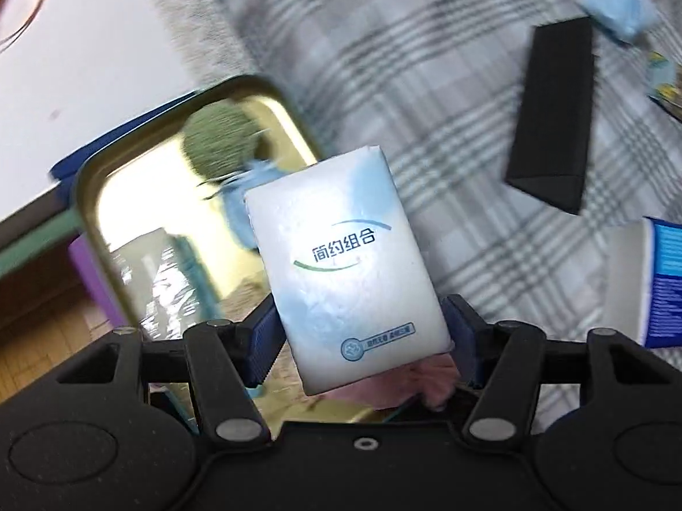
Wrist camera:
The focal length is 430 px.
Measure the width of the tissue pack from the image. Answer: 4.4 centimetres
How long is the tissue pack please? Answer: 6.4 centimetres
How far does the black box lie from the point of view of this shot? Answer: 29.4 centimetres
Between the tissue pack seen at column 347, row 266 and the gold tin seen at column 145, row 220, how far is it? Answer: 26.5 centimetres
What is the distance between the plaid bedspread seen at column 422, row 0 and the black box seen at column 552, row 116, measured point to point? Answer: 14.4 centimetres
